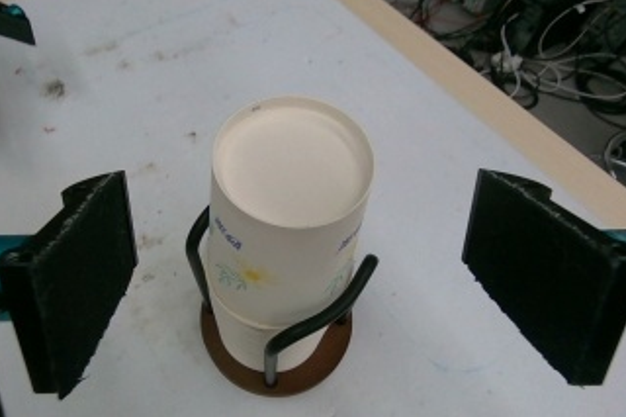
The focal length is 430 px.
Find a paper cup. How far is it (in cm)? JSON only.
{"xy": [292, 153], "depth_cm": 15.1}
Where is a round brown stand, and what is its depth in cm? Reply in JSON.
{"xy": [302, 378], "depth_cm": 27.8}
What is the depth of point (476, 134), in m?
0.400
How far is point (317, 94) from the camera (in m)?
0.427
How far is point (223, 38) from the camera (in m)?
0.473
